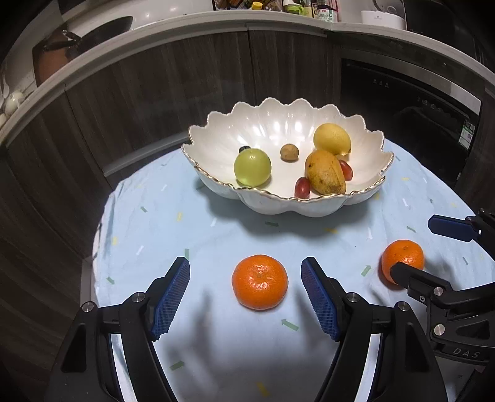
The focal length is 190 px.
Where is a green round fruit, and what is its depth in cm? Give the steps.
Pixel: (251, 165)
Edge pixels: (234, 167), (271, 167)
Span in the image = 271 - 234 = 37 px
Real span ≈ 4.7 cm
Distance from the camera = focal length × real span / span in the image = 190 × 4.7 / 37 = 24.1 cm
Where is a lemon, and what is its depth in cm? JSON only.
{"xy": [330, 137], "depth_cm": 24.5}
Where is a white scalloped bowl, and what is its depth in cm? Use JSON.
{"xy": [272, 124], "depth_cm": 33.2}
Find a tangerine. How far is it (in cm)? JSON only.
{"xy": [260, 281], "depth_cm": 13.2}
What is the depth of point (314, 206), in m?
0.15
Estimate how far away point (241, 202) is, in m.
0.23
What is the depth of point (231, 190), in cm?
16.9
